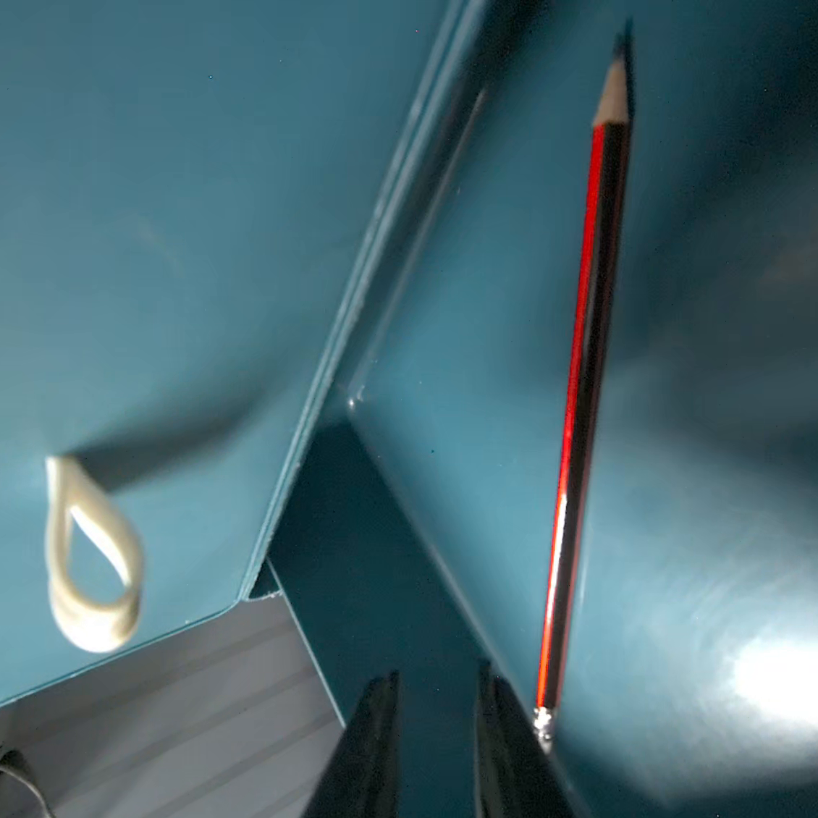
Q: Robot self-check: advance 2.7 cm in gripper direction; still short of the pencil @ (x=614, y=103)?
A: Yes
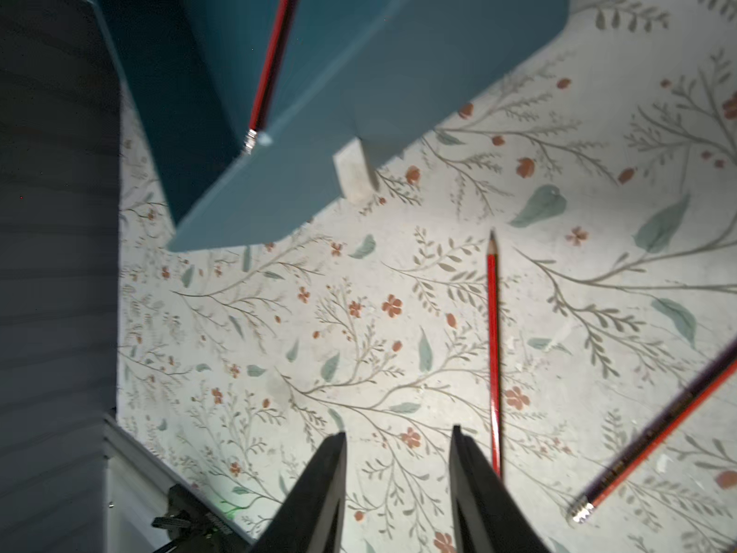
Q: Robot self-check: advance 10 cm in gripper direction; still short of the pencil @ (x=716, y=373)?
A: No
